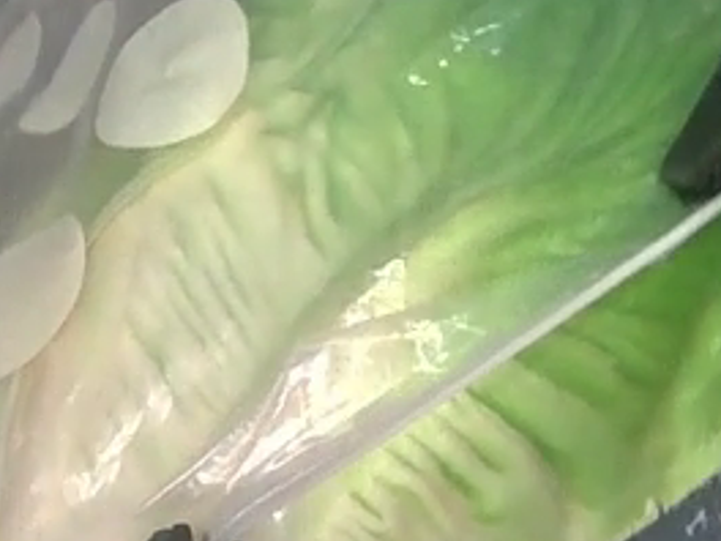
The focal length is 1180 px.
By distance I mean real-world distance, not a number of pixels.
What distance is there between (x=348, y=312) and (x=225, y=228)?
21mm

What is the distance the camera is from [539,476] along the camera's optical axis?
14.8 centimetres

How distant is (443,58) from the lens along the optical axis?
0.543ft

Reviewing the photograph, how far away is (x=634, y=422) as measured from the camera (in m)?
0.14

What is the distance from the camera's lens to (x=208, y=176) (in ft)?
0.54

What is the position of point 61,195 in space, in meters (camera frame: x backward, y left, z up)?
(-0.167, 0.042, 0.011)

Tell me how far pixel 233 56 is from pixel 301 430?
0.178ft

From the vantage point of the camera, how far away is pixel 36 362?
0.526 feet

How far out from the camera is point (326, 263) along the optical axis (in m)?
0.16

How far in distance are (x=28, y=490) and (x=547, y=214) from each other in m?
0.08

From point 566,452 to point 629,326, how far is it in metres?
0.02

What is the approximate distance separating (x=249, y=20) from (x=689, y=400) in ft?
0.26

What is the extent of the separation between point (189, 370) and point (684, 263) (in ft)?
0.21

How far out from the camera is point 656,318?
14.7cm

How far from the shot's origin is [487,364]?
0.479 feet

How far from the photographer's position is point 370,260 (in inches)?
6.21

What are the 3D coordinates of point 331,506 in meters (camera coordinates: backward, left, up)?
(-0.152, 0.004, -0.031)

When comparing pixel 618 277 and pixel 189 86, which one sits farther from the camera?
pixel 189 86

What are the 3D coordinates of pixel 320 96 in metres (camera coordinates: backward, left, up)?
(-0.166, 0.006, 0.023)
